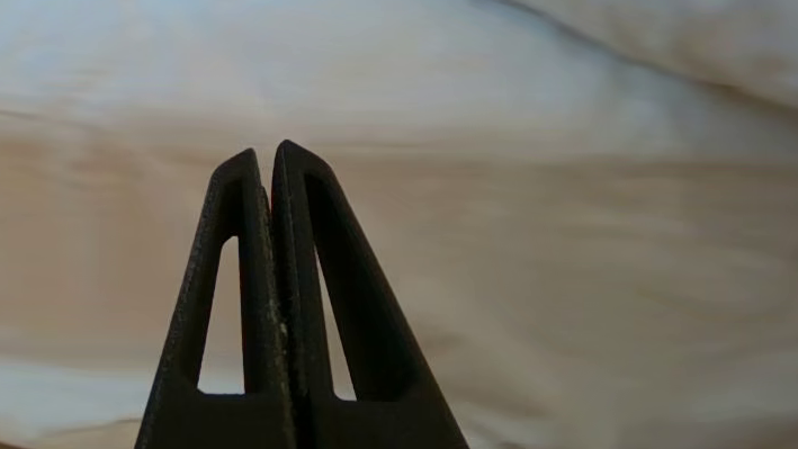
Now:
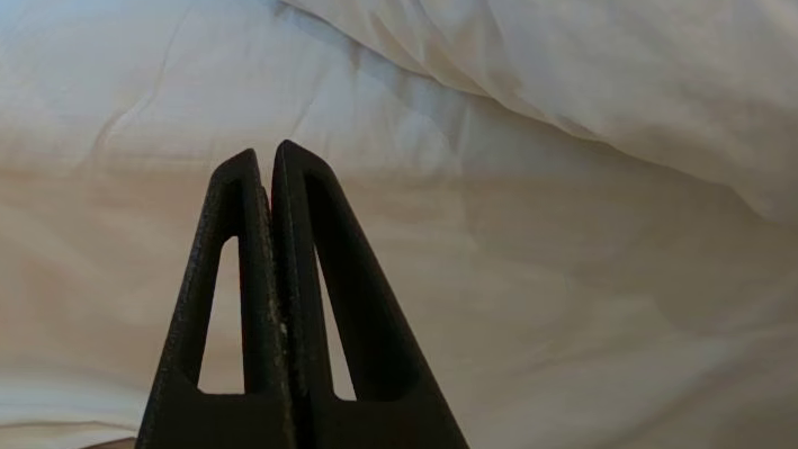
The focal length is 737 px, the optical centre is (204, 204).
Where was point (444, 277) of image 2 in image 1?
[653, 264]
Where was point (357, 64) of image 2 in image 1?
[570, 53]
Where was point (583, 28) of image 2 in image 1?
out of view
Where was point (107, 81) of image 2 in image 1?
[315, 70]
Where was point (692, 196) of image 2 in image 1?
out of view
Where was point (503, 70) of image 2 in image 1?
[772, 55]
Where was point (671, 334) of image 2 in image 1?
out of view
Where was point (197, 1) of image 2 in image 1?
out of view
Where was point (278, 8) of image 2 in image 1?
out of view
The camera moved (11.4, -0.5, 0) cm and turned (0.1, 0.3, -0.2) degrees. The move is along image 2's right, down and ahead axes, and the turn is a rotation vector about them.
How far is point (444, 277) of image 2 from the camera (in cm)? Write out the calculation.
Match in image 1: (653, 264)
Lens distortion: small
With the camera's turn undone = (653, 264) rotated by (-0.1, -0.3, 0.2) degrees = (648, 267)
Shift in x = 648 - 444 = 204 px
Pixels from centre = 648 - 204 = 444 px
Depth = (focal length * move right - pixels from centre * move ahead) / shift = (737 * 11.4 - 444 * 0) / 204 = (8401.8 - 0) / 204 = 8401.8 / 204 = 41.2 cm
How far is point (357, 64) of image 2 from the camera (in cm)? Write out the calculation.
Match in image 1: (570, 53)
Lens distortion: small
With the camera's turn undone = (570, 53) rotated by (-0.1, -0.3, 0.2) degrees = (566, 56)
Shift in x = 566 - 357 = 209 px
Pixels from centre = 566 - 204 = 362 px
Depth = (focal length * move right - pixels from centre * move ahead) / shift = (737 * 11.4 - 362 * 0) / 209 = (8401.8 - 0) / 209 = 8401.8 / 209 = 40.2 cm
